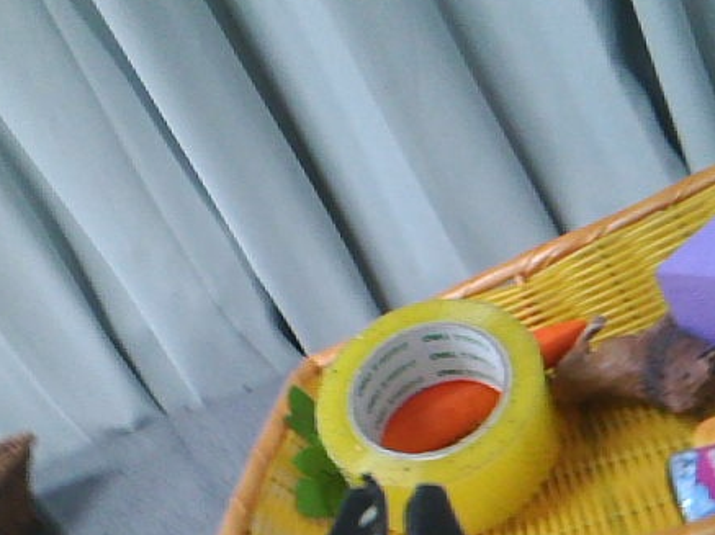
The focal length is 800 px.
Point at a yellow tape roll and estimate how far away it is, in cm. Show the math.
Position in the image: (426, 342)
Edges: (372, 325), (523, 504)
Apparent size = √((523 − 372)² + (504 − 325)²) = 234 px
True size ≈ 12.1 cm
Distance = focal length × true size / apparent size = 800 × 12.1 / 234 = 41.4 cm
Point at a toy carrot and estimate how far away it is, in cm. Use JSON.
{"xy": [447, 411], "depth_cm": 44.1}
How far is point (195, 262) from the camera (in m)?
0.661
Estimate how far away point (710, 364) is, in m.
0.353
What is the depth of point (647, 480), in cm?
35.4
